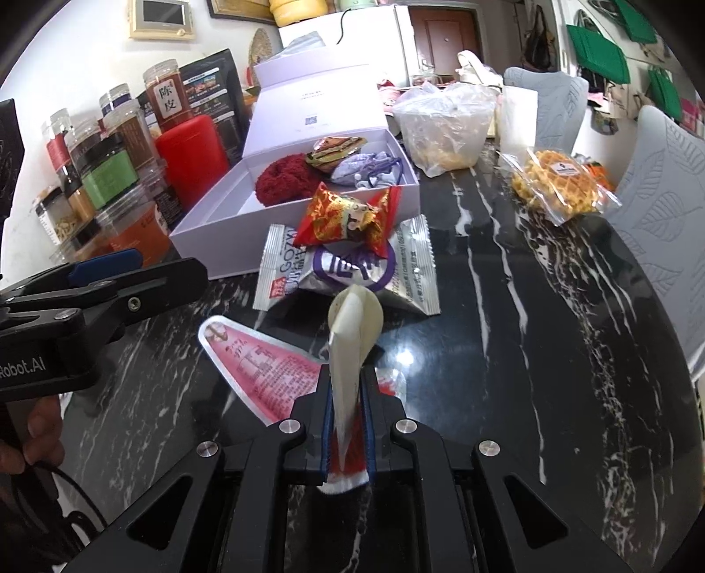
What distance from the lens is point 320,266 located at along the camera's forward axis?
0.161 m

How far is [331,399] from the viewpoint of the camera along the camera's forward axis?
95 millimetres

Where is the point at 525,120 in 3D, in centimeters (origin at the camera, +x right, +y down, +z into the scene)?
(23.4, -23.6, 23.7)

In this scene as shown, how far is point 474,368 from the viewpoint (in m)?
0.137

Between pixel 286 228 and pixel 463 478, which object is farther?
pixel 286 228

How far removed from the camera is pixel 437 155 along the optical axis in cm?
29.8

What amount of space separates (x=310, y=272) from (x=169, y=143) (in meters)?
0.324

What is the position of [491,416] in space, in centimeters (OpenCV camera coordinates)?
(7.5, 5.9, 11.7)

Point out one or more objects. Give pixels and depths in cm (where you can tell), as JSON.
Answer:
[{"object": "open white box", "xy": [212, 238], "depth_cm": 21.0}, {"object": "red fluffy scrunchie", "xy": [282, 179], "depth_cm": 26.0}, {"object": "silver snack packet", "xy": [348, 273], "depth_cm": 15.6}, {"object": "red-gold packet", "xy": [348, 216], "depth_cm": 15.4}, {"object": "pink tube", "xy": [265, 370], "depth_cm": 15.1}, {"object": "cream tube", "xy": [353, 326]}]

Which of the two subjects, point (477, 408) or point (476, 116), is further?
point (476, 116)

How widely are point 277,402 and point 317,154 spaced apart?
0.902 ft

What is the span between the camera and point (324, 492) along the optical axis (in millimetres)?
107

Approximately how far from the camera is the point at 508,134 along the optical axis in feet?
0.888

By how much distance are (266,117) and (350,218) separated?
1.208ft

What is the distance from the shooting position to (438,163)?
0.305 m

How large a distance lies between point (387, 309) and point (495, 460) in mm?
129

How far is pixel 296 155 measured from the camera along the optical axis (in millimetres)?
304

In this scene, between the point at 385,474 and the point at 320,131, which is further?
the point at 320,131
